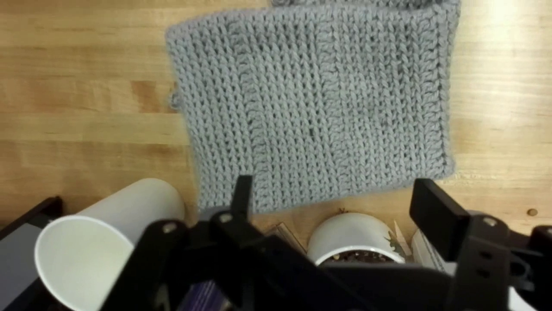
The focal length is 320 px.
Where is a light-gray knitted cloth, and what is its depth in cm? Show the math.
Pixel: (311, 94)
Endpoints: (187, 121), (448, 77)
Apparent size = sqrt((448 - 187)^2 + (121 - 77)^2) = 265 px
Physical size ≈ 18.7 cm
Depth = focal length * physical size / apparent size = 320 * 18.7 / 265 = 22.6 cm
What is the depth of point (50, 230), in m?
0.205
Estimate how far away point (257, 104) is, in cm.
23.3
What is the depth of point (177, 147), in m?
0.272
